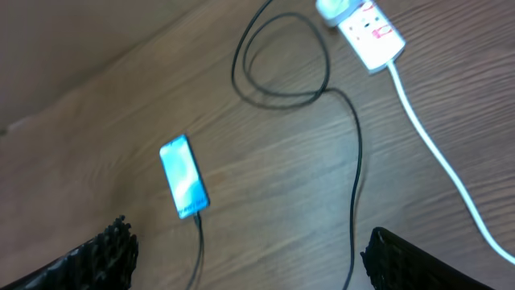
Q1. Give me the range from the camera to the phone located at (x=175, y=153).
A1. 54.8 centimetres

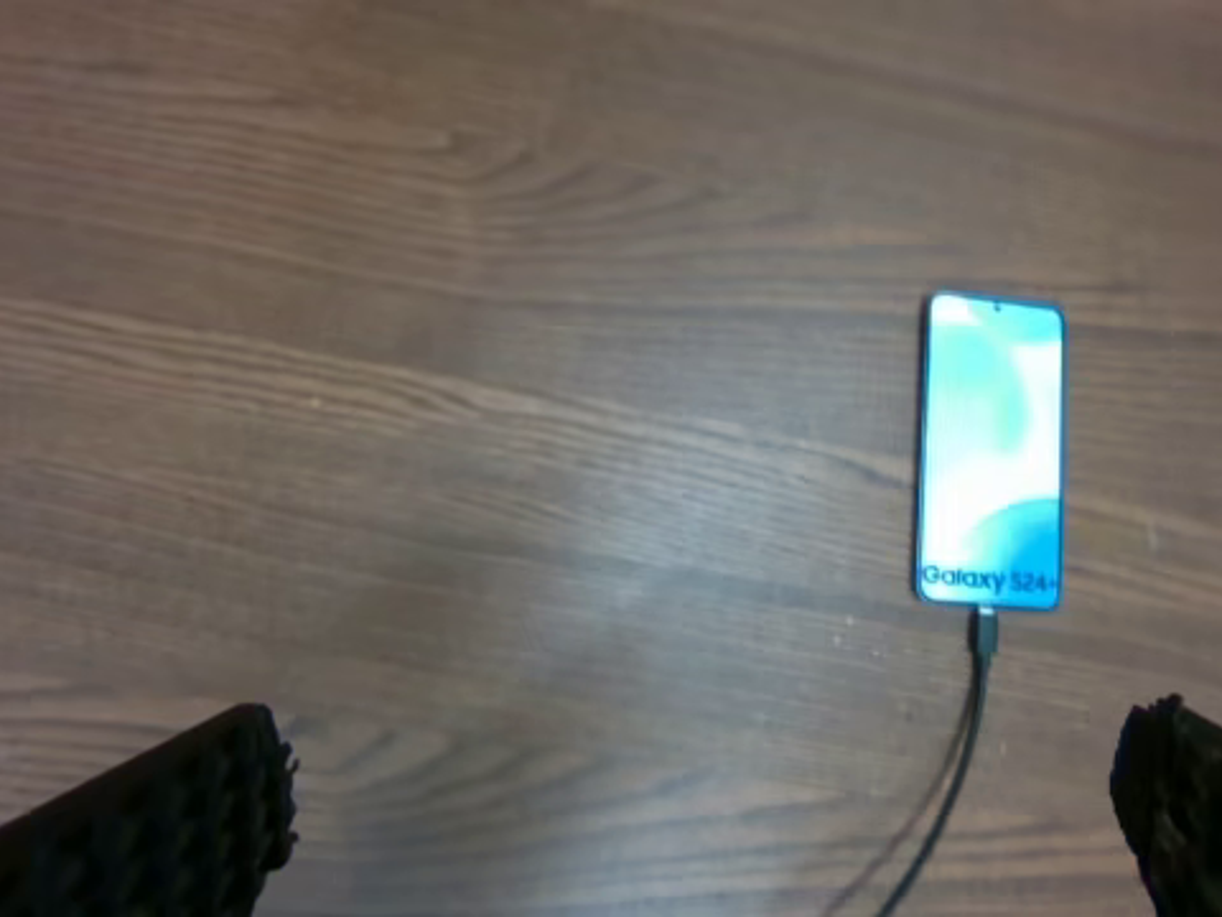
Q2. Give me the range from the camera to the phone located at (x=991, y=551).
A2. 40.8 centimetres

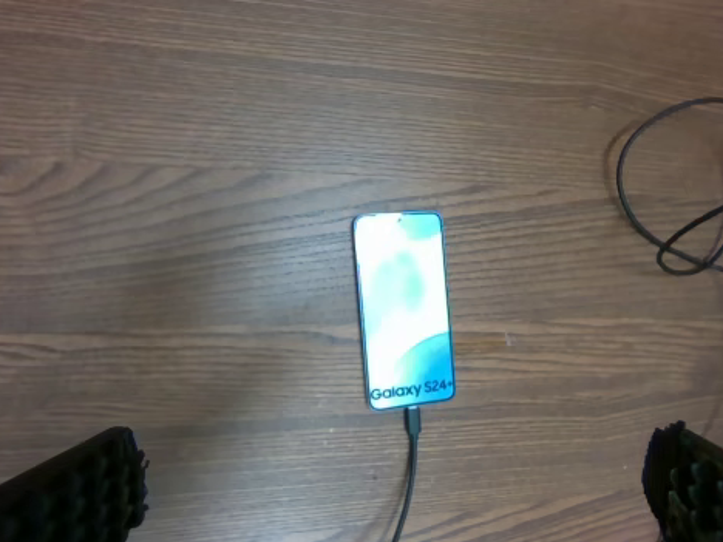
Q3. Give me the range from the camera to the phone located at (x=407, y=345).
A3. 41.1 centimetres

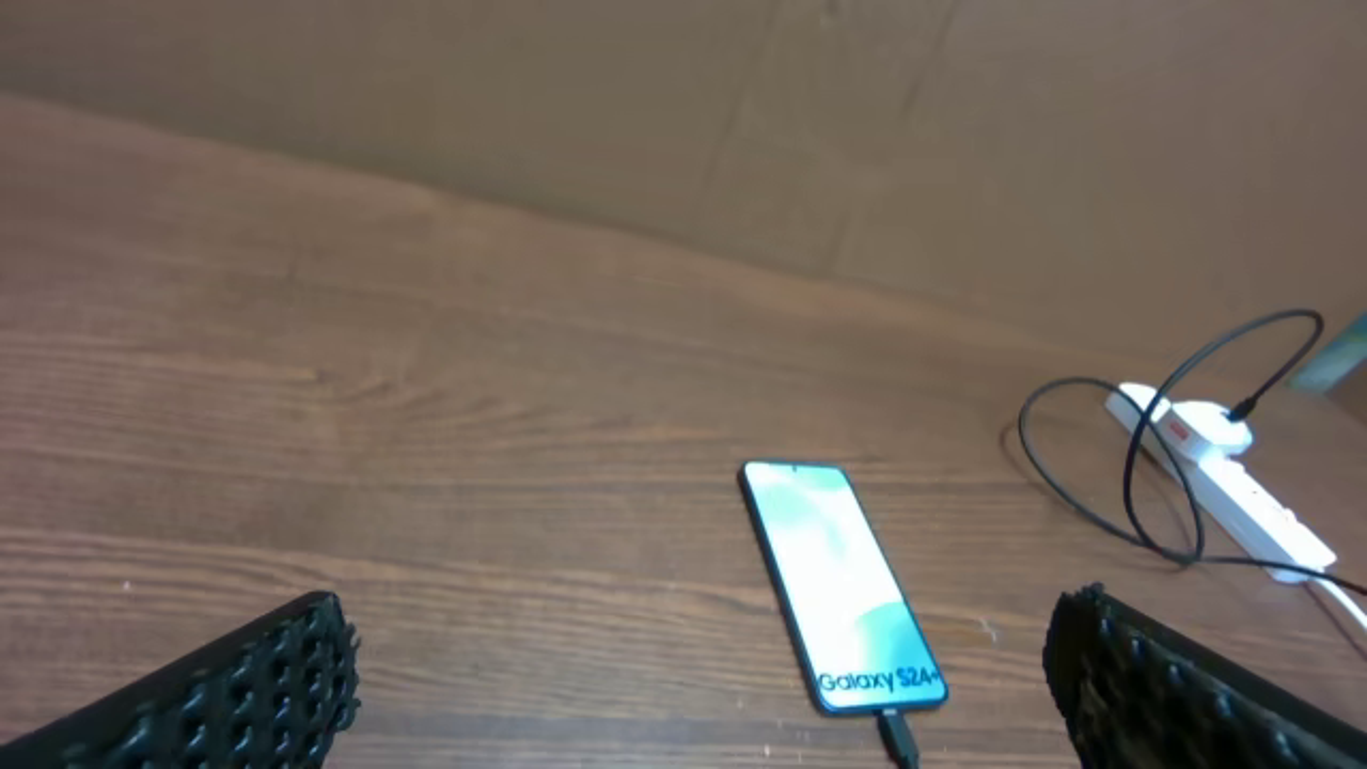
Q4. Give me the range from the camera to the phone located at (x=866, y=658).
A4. 34.9 centimetres

